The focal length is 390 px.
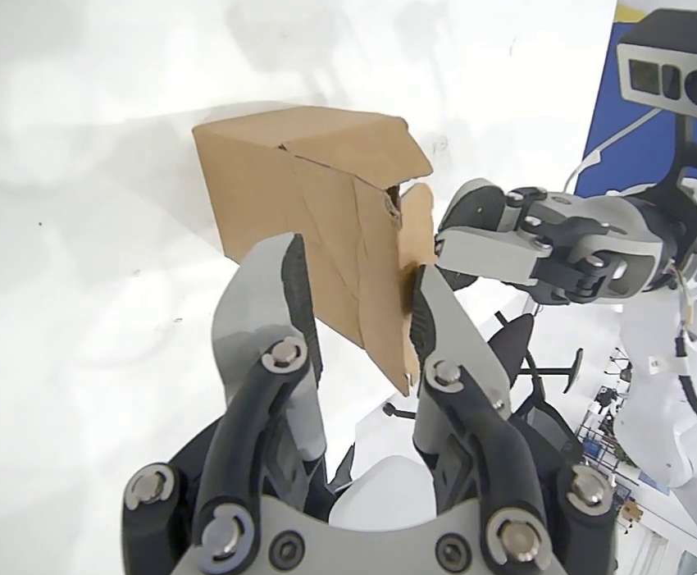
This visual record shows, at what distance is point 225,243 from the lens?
0.243 meters

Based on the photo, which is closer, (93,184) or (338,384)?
(93,184)

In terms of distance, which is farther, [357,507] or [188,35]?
[357,507]

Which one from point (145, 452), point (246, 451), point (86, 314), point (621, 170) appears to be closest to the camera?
point (246, 451)

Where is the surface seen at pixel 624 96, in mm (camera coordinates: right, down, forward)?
(140, -97, 185)

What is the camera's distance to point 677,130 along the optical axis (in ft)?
0.627

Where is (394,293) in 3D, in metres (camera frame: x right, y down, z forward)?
(0.017, 0.002, 0.141)

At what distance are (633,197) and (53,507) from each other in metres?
0.394

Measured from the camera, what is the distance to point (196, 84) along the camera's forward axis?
20.2 centimetres

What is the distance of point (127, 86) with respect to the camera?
0.598 feet

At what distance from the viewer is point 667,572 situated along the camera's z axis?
5949mm

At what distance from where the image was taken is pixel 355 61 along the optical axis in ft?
0.865

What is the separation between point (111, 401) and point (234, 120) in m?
0.180

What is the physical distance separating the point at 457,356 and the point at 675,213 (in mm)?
206

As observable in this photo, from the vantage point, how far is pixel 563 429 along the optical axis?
1687mm

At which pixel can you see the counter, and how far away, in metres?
(62, 82), 0.165 metres

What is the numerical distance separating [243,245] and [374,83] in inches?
6.31

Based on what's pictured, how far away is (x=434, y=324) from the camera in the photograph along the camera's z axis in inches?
4.20

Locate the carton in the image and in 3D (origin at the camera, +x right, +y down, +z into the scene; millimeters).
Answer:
[266, 188], at (-37, -45, 179)
